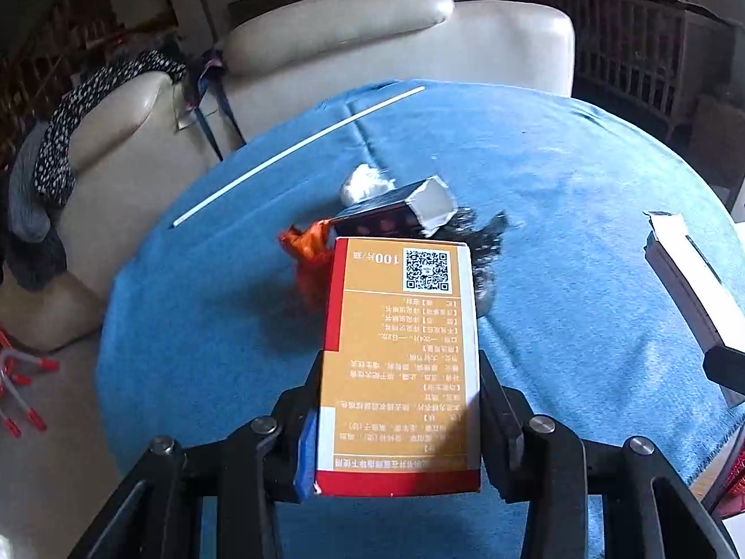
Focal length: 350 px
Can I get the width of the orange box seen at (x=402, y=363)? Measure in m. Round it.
Maybe 0.05 m.
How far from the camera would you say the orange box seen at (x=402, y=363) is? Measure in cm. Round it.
Somewhere near 10 cm.
